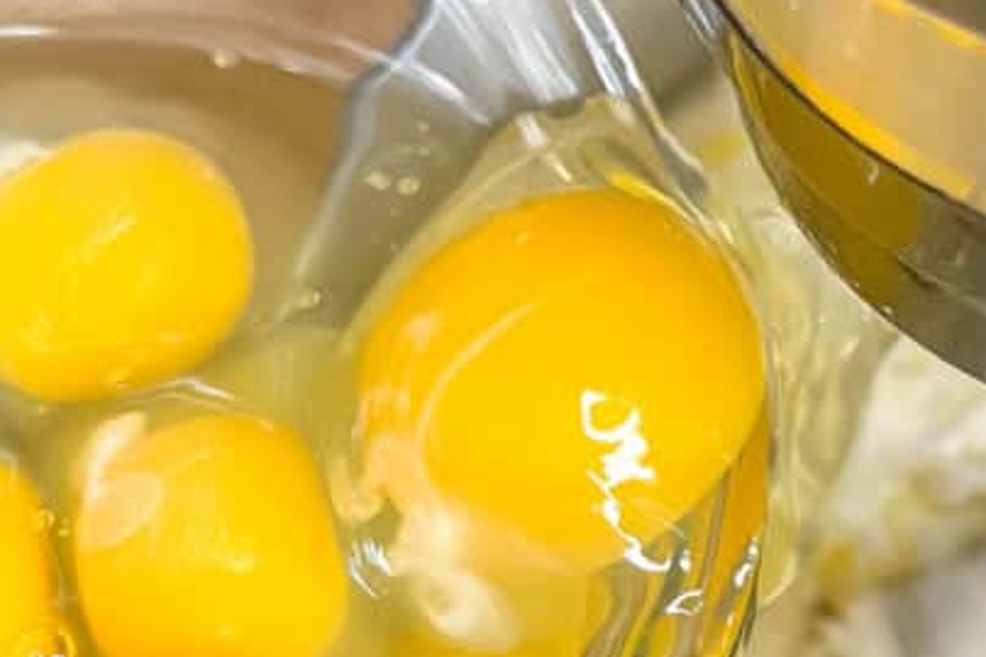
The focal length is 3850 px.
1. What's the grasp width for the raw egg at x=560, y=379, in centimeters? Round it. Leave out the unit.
4
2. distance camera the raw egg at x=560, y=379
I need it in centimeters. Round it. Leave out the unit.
43
